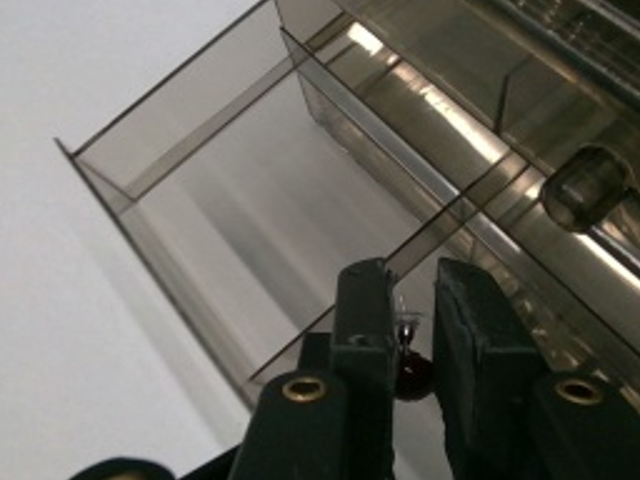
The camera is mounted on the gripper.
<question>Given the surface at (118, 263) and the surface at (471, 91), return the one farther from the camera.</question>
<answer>surface at (118, 263)</answer>
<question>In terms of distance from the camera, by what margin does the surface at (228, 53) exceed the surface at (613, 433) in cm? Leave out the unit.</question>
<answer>8.8</answer>
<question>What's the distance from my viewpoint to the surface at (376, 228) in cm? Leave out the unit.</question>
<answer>18.2</answer>
